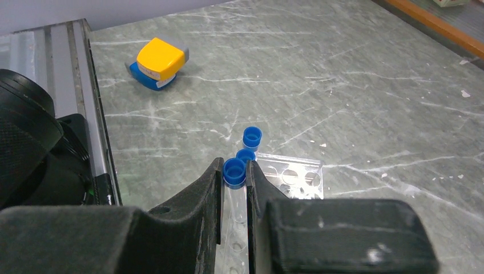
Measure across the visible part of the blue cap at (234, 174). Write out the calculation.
Real span ≈ 1.7 cm
Endpoints: (234, 158), (234, 189)
Apparent span = 189 - 158 = 31 px
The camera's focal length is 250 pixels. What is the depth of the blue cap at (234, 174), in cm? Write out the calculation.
Distance = focal length × real span / apparent span = 250 × 1.7 / 31 = 13.7 cm
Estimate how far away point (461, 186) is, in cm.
25.1
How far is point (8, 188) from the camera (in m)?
0.123
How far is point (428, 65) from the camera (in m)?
0.356
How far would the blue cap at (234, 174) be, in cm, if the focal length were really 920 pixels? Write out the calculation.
Distance = focal length × real span / apparent span = 920 × 1.7 / 31 = 50.5 cm
